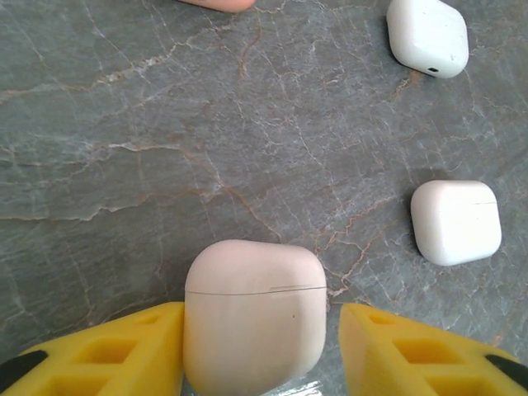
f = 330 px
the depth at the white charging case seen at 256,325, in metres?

0.083

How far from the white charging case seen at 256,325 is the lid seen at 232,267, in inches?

0.6

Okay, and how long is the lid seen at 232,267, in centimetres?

4.0

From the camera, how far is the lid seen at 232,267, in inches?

3.3

